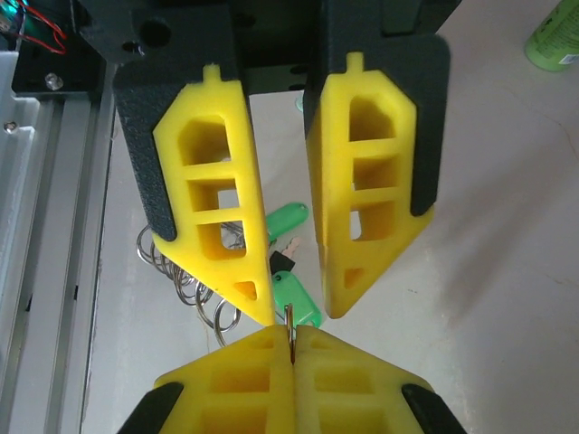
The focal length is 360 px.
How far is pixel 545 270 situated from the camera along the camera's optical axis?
278mm

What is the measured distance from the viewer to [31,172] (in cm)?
27.5

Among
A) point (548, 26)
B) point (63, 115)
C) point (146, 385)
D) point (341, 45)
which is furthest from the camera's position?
point (548, 26)

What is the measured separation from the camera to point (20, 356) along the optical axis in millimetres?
229

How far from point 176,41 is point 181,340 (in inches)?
8.30

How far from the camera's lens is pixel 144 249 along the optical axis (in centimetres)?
26.1

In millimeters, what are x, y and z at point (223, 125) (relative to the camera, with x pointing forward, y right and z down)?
(79, -14, -20)

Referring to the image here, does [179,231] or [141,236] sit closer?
[179,231]

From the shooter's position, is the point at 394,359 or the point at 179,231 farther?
the point at 394,359

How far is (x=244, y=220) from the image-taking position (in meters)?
0.082

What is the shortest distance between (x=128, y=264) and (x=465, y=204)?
0.882ft

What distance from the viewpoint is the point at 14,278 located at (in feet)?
0.807

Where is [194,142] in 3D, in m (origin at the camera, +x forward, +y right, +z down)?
(0.083, -0.022, -0.017)

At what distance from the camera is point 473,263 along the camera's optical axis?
0.276m

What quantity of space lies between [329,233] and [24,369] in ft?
0.808

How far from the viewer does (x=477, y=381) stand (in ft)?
0.800

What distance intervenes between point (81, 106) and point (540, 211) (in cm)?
40.0
